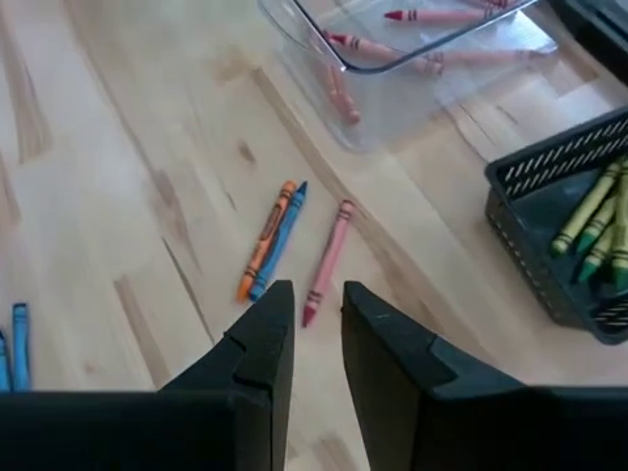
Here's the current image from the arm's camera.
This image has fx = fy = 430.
Depth-wise, how much farther is the spot at pixel (x=429, y=22) than the pink crayon located at (x=326, y=261)? Answer: 7.5 cm
How far does the spot at pixel (x=140, y=140) lie from the point of view of this shot? Answer: 32.5 cm
Camera distance of the spot at pixel (x=558, y=33)? Answer: 35.4 cm
Tell me which of the spot at pixel (x=505, y=209) and the spot at pixel (x=406, y=211) is more distant from the lens. Answer: the spot at pixel (x=406, y=211)
Would you say the spot at pixel (x=530, y=160) lies more than 16 cm from where the camera is? Answer: yes
